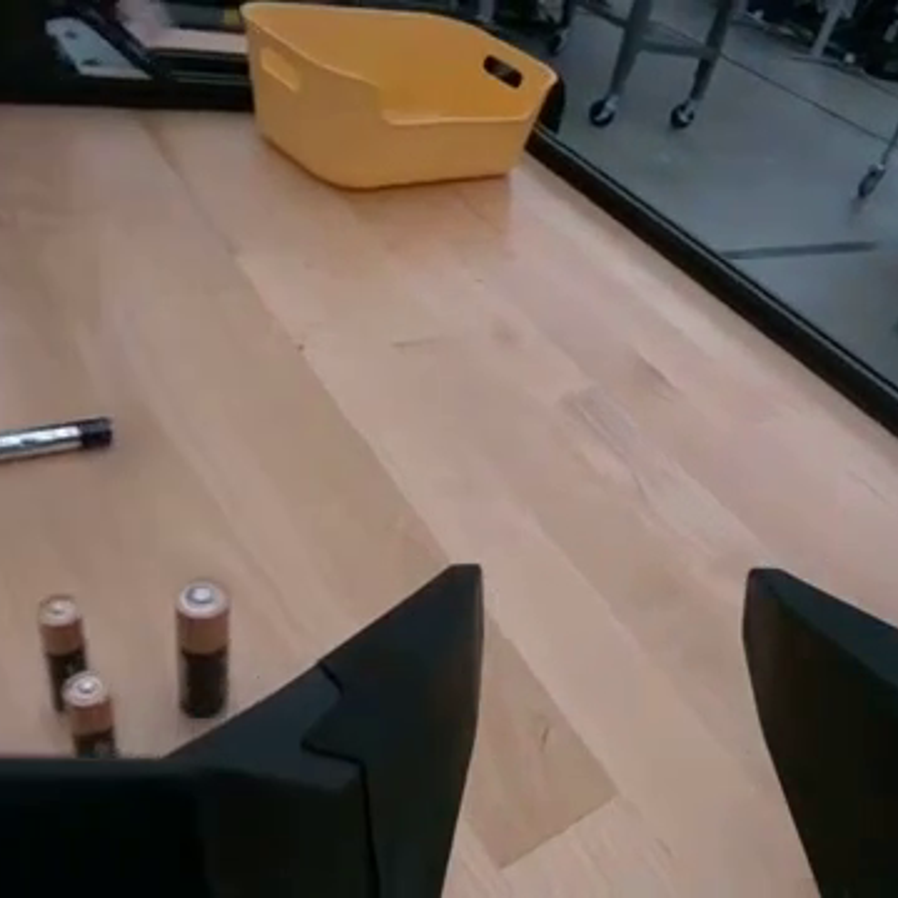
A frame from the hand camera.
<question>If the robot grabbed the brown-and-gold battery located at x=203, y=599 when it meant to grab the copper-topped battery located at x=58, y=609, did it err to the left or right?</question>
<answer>right</answer>
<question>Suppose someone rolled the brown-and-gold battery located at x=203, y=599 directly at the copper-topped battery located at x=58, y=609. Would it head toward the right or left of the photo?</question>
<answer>left</answer>
